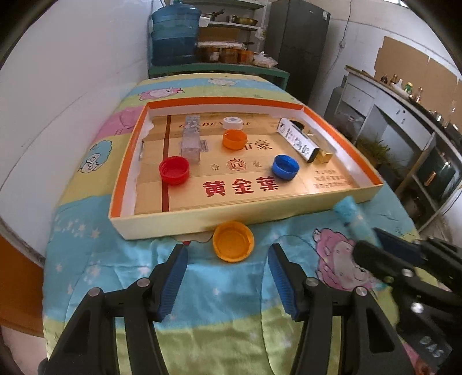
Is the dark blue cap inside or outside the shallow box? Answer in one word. Inside
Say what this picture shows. A shallow box with several small colourful items in it sits on a table with a patterned cover, with black gripper fingers in the foreground.
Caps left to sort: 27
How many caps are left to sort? There are 27 caps left to sort.
Order the cartoon blanket at pixel (225, 311) and the orange cap at pixel (233, 241) by distance to the camera: which is closest? cartoon blanket
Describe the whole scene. A shallow box with an orange and white rim rests on a table covered in a colourful patterned cloth, and it holds caps and other small objects. Another round cap lies on the cloth in front of the box, and black gripper fingers reach in from the bottom and right edges. Furniture and shelves with assorted items can be seen in the background.
Planning a pinch grasp on the orange cap at pixel (233, 241): how wide is it (mm)? Just the number. 31
